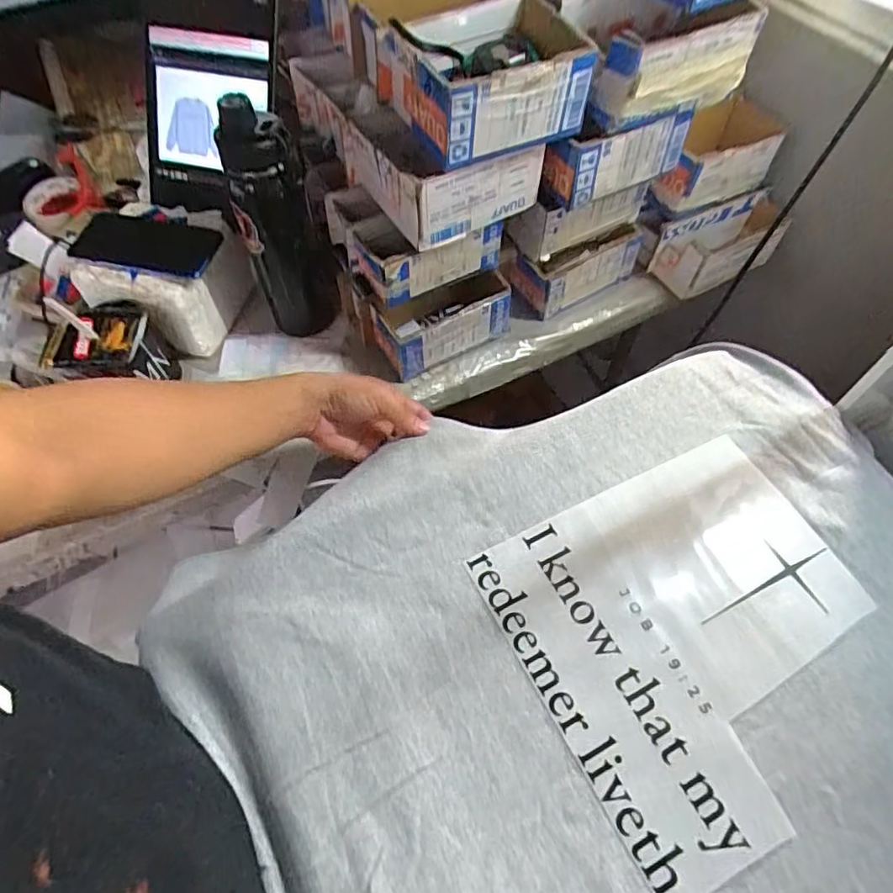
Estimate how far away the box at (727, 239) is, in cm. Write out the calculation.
Endpoints: (653, 278), (790, 219)
Physical size ~ 19.4 cm
Size in the image = sqrt((790 - 653)**2 + (278 - 219)**2) = 149 px
Focal length ~ 570 px
Distance from the camera = focal length * physical size / size in the image = 570 * 19.4 / 149 = 74.2 cm
